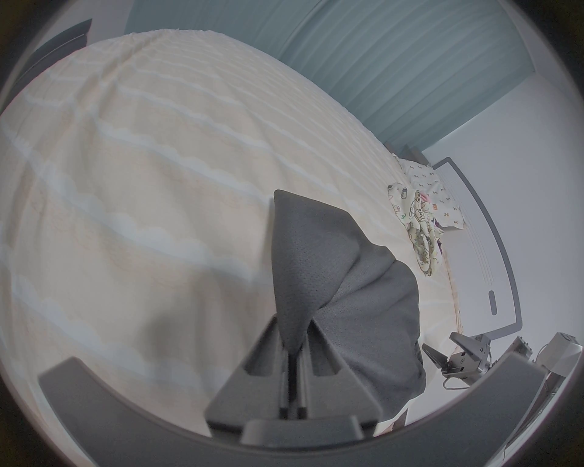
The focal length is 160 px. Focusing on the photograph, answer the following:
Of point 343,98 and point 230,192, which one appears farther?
point 343,98

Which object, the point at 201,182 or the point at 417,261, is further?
the point at 417,261

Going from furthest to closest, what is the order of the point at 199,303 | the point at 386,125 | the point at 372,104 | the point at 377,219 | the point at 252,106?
1. the point at 386,125
2. the point at 372,104
3. the point at 377,219
4. the point at 252,106
5. the point at 199,303

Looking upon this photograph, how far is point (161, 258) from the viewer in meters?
0.082

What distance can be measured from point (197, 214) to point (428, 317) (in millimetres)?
538

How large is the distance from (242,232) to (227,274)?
3.6 cm

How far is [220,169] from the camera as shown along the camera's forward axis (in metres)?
0.134

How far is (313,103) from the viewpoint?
17.20 inches

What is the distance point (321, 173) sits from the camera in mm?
237

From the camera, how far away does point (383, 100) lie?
976 mm

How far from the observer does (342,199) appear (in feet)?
0.787

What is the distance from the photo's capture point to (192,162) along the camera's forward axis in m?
0.120

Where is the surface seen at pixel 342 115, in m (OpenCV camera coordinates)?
(0.244, -0.564, 0.627)

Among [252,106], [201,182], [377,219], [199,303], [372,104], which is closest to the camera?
[199,303]

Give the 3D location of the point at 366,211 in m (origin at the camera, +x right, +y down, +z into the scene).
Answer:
(0.142, -0.043, 0.279)

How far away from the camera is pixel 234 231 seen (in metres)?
0.120

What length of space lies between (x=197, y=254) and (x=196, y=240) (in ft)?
0.033

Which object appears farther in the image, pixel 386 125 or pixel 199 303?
pixel 386 125

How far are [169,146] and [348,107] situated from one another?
5.054ft

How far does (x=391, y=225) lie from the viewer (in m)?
0.340

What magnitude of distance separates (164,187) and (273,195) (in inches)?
3.89

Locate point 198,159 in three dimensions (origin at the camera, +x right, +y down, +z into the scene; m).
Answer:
(-0.085, -0.068, 0.124)

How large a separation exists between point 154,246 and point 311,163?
0.226 m
